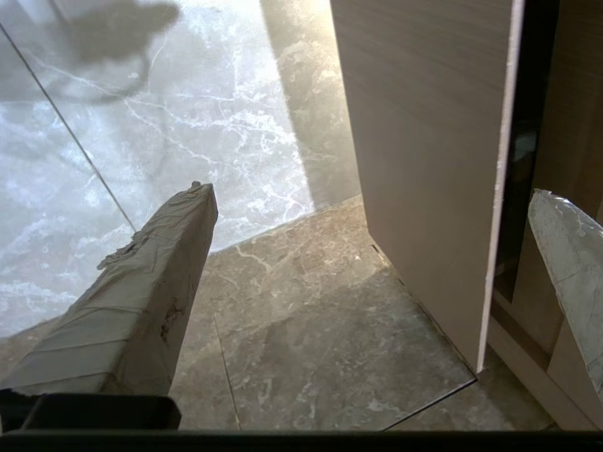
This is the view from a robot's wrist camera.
Between the surface at 406,355 and the surface at 325,243, the one closer to the camera is the surface at 406,355.
The estimated depth of the surface at 358,397 from the camera is 20.7 inches.
The scene depth at the surface at 147,91 is 25.0 inches.
